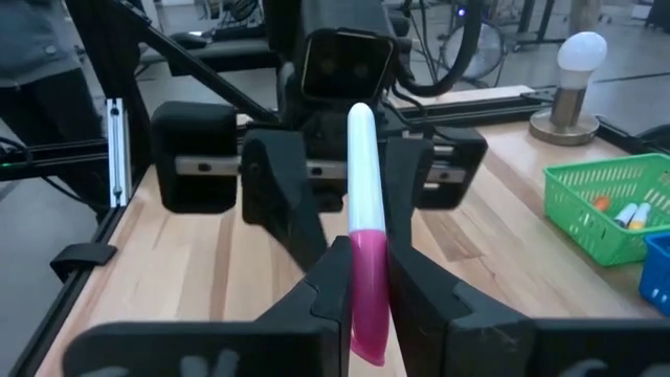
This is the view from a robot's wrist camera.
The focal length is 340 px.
Measured from the camera, the closer of the marker @ (359, 167) and the point at (187, 279) is the marker @ (359, 167).
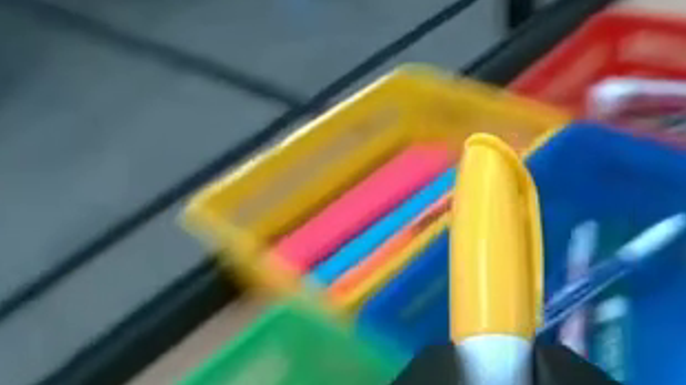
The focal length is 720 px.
Measured from the camera, the closer of the yellow-capped marker @ (494, 271) and the point at (78, 158) is the yellow-capped marker @ (494, 271).
